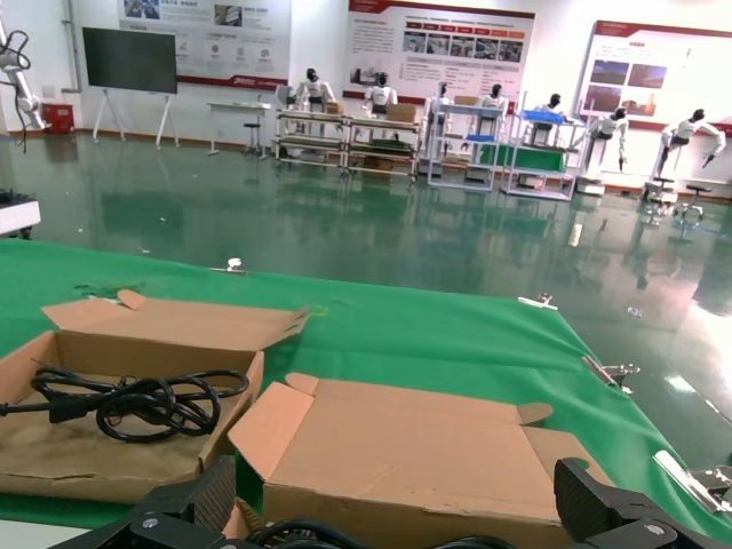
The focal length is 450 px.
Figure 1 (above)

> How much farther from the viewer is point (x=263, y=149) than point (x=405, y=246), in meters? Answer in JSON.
{"value_m": 2.65}
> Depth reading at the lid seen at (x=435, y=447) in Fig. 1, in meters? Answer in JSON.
{"value_m": 0.42}
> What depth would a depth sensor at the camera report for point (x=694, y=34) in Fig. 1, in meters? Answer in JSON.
{"value_m": 5.70}
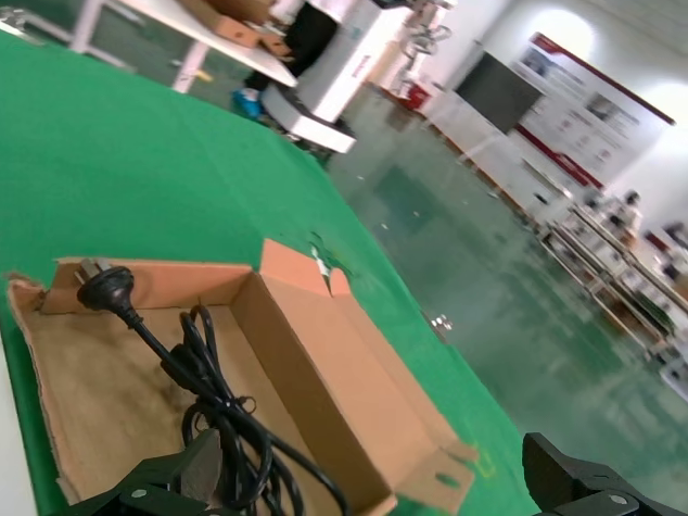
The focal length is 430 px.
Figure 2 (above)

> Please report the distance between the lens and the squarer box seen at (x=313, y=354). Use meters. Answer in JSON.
{"value_m": 0.39}
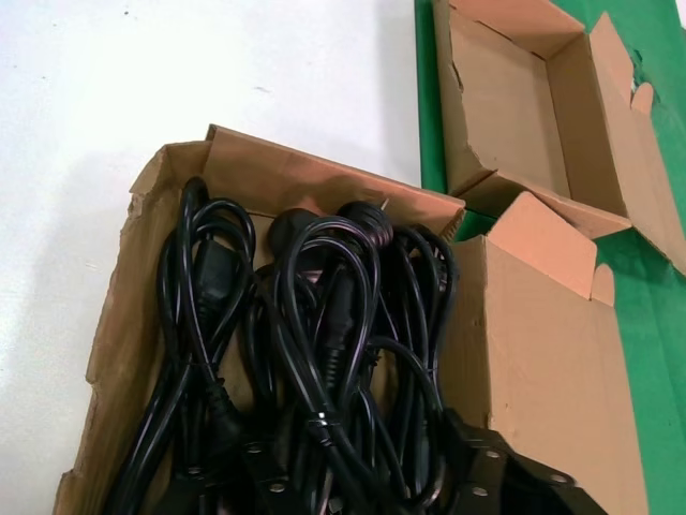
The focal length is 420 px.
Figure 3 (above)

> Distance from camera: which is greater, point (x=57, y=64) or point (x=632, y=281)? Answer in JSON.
{"value": "point (x=632, y=281)"}
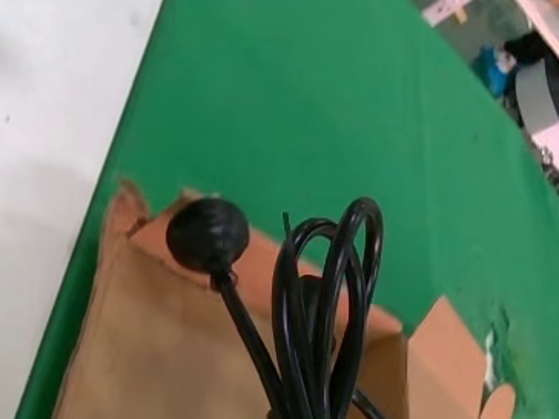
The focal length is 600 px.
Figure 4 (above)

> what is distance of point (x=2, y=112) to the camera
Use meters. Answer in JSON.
{"value_m": 0.30}
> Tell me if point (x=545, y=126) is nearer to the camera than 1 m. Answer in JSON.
{"value": false}
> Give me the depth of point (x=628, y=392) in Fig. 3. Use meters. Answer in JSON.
{"value_m": 0.39}
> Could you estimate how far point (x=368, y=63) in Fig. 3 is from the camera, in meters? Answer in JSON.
{"value_m": 0.37}
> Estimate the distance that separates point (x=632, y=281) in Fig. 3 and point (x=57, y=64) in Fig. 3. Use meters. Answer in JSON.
{"value_m": 0.55}
